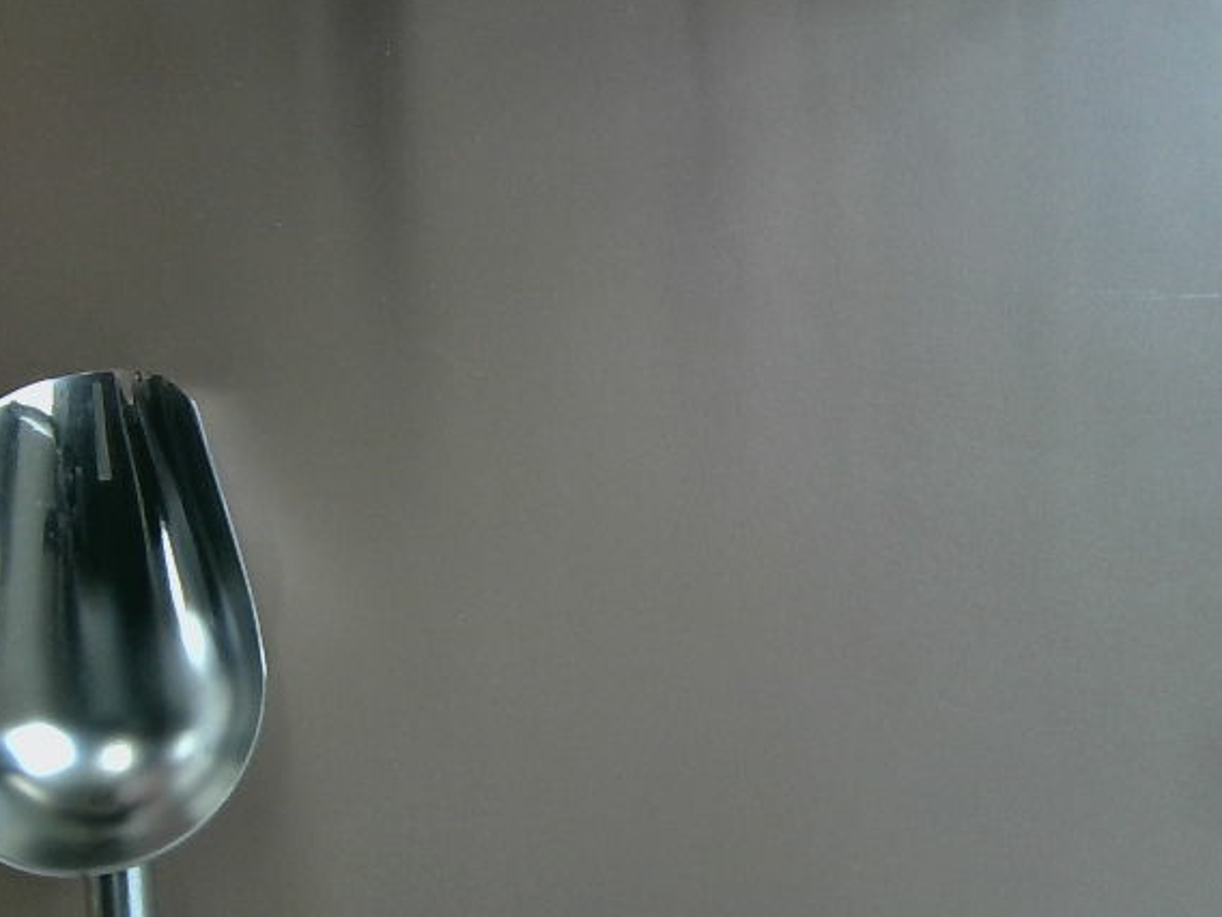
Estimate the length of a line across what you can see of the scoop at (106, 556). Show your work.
True size: about 14.7 cm
Edge pixels: (71, 874), (127, 373)
Apparent size = sqrt((127 - 71)^2 + (874 - 373)^2) = 504 px
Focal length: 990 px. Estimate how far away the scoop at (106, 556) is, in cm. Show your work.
Distance from the camera = focal length * true size / apparent size = 990 * 14.7 / 504 = 28.9 cm
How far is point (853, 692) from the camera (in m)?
0.36
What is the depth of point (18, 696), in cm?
29.3
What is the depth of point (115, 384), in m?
0.32
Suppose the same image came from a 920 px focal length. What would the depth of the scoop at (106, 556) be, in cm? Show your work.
Distance from the camera = focal length * true size / apparent size = 920 * 14.7 / 504 = 26.8 cm
